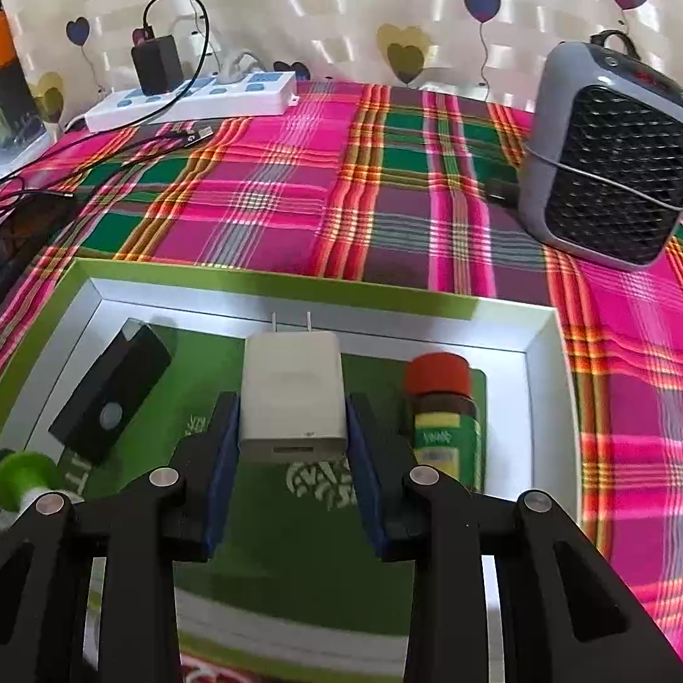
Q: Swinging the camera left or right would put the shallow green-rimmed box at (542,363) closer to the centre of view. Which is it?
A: Right
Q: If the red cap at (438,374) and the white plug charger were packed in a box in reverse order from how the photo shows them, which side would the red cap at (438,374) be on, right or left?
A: Left
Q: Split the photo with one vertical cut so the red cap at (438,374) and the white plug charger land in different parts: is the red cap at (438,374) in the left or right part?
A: Right
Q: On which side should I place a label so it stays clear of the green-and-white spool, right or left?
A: Right
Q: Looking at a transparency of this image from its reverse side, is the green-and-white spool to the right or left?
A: Right
